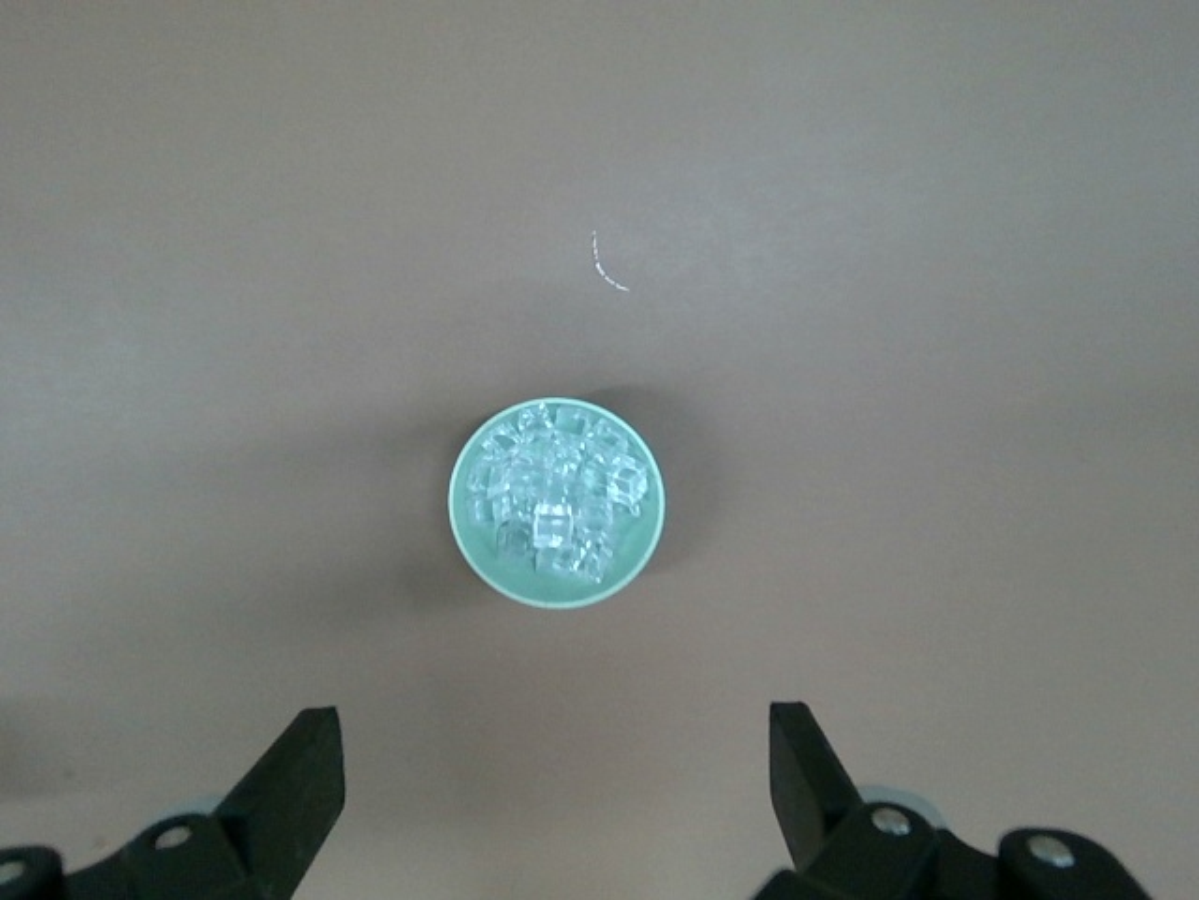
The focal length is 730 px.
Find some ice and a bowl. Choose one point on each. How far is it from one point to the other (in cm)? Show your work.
Ice: pixel (557, 497), depth: about 47.5 cm
Bowl: pixel (469, 546), depth: about 46.6 cm
Difference in the image plane: about 6.4 cm
Depth difference = 47.5 - 46.6 = 0.9 cm
Straight-line distance = sqrt(difference in the image plane^2 + depth difference^2) = sqrt(6.4^2 + 0.9^2) = 6.5 cm
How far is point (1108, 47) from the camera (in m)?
0.45
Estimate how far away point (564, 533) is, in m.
0.48
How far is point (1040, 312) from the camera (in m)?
0.48
